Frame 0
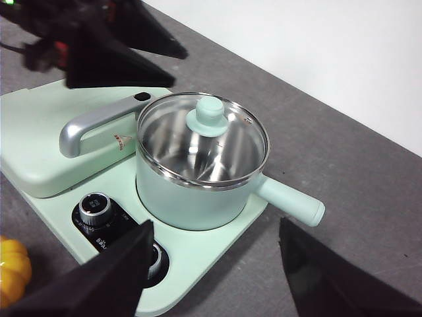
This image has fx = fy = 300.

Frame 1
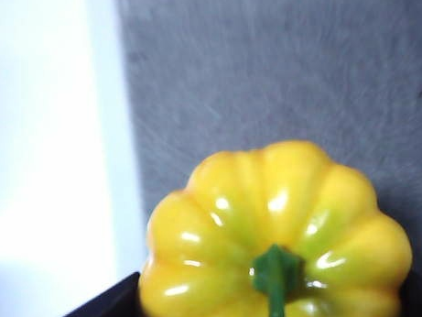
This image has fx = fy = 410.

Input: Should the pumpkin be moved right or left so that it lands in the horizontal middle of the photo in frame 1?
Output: left
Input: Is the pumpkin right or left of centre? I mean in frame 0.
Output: left
